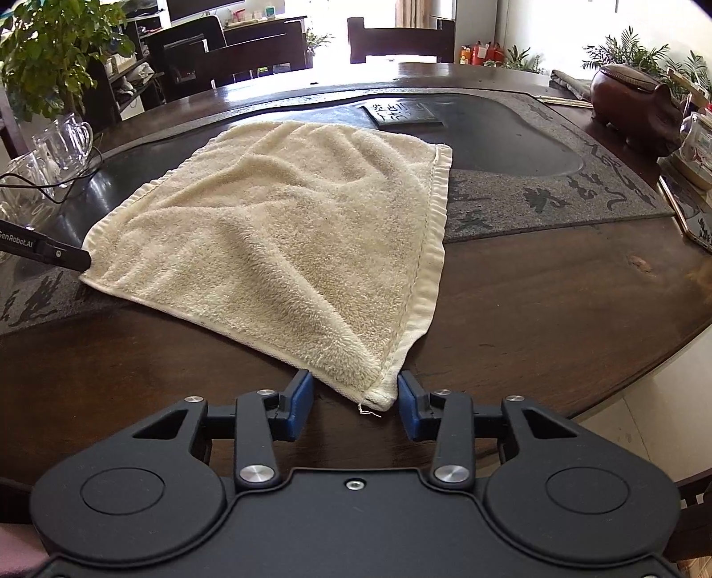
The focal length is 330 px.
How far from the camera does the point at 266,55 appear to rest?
2.890 feet

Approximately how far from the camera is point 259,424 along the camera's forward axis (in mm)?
75

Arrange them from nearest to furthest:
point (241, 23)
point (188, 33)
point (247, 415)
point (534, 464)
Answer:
point (534, 464) < point (247, 415) < point (188, 33) < point (241, 23)

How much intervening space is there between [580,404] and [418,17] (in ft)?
13.101

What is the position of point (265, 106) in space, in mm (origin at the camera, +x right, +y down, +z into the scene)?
(-143, -302, 455)

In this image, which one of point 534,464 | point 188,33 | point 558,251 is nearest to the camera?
point 534,464

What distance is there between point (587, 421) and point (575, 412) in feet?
0.036

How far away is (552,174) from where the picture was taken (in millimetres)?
309

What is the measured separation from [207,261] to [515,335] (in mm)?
211

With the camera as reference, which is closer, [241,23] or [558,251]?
[558,251]

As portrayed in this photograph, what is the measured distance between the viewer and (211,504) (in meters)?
0.044

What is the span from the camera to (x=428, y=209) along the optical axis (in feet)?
0.805

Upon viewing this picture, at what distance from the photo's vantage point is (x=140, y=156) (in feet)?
1.273

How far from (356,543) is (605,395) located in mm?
194

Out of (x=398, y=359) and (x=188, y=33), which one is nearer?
(x=398, y=359)

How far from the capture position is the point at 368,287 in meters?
0.203

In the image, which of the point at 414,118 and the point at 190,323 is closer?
the point at 190,323

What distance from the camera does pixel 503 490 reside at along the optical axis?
0.157 ft

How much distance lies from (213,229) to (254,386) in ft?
0.438

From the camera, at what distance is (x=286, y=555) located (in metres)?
0.036

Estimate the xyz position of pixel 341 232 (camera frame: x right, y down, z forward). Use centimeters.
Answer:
(-1.0, -4.4, 23.1)

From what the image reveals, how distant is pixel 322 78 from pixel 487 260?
0.526m

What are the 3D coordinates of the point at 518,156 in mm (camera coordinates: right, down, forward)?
(190, -162, 331)
